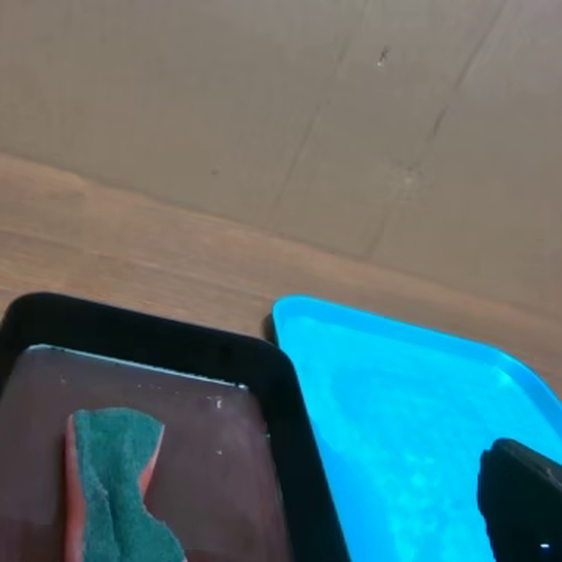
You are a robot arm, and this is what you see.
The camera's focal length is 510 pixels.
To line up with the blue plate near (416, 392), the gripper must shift right.
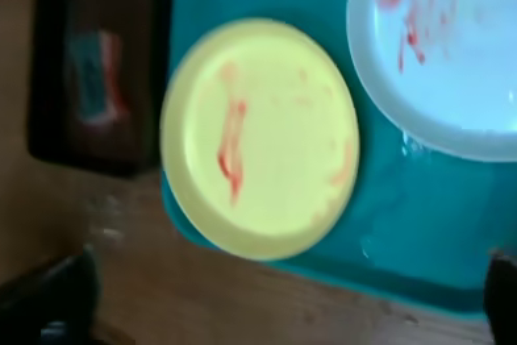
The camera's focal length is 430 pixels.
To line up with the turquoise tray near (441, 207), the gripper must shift right.
